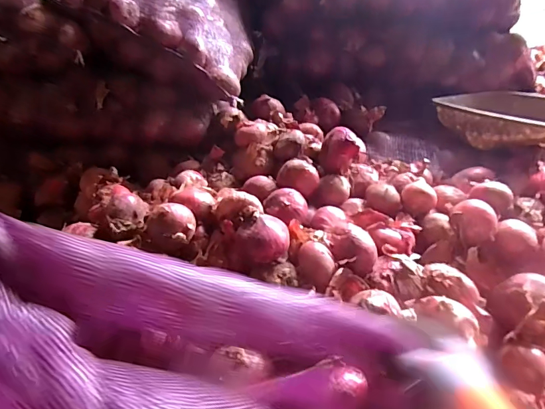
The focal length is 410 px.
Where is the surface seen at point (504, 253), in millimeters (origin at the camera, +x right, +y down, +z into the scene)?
(431, 92, 814)

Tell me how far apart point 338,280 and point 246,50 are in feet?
2.16

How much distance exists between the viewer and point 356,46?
1.22m

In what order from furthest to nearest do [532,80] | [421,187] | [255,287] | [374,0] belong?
1. [532,80]
2. [374,0]
3. [421,187]
4. [255,287]

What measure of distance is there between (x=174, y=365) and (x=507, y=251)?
643 millimetres

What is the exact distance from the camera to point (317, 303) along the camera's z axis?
38.3 cm

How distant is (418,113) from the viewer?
1.27 m

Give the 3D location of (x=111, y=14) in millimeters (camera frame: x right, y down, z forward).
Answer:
(-341, -400, 833)

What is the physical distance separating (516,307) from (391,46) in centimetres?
78.7

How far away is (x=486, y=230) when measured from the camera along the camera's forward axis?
2.685ft

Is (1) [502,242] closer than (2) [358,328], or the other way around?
(2) [358,328]

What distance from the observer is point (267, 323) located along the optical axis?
14.51 inches

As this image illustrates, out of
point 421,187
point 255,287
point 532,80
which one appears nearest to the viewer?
point 255,287

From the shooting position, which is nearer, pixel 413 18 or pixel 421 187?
pixel 421 187

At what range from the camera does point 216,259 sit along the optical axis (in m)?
0.74

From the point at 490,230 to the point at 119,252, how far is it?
0.72 meters

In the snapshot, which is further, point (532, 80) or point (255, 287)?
point (532, 80)

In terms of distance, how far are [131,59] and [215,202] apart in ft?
1.25

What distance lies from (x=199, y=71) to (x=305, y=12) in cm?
44.9

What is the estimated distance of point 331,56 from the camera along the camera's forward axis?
124.6 centimetres

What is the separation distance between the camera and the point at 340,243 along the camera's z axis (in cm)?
71.6

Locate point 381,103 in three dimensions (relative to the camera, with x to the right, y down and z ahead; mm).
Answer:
(325, -307, 1280)

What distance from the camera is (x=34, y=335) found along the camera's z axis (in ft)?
0.86
